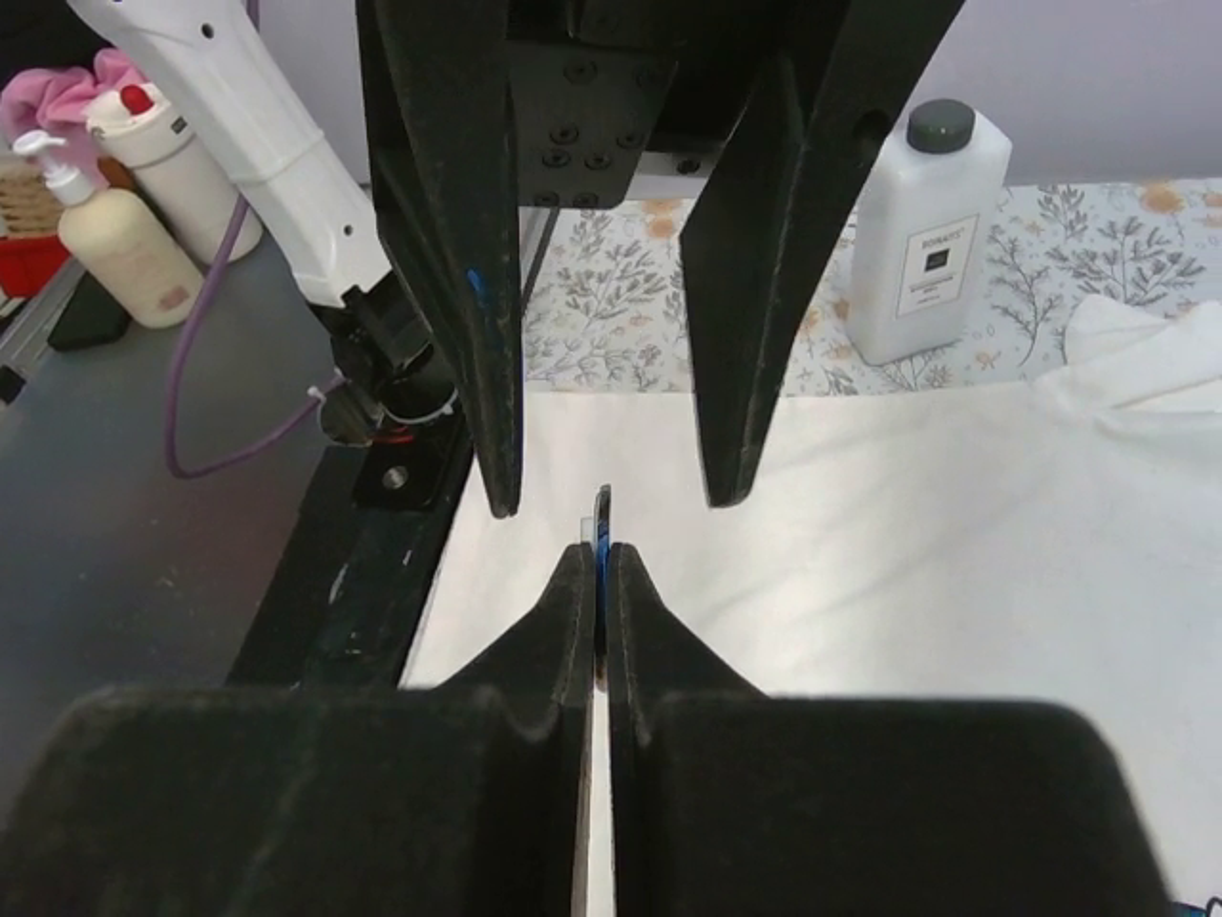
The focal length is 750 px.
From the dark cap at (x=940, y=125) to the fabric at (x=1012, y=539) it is 24.7 centimeters.
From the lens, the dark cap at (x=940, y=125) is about 41.8 centimeters away.
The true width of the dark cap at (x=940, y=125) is 3.4 centimeters.
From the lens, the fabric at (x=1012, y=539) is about 45.4 centimeters away.
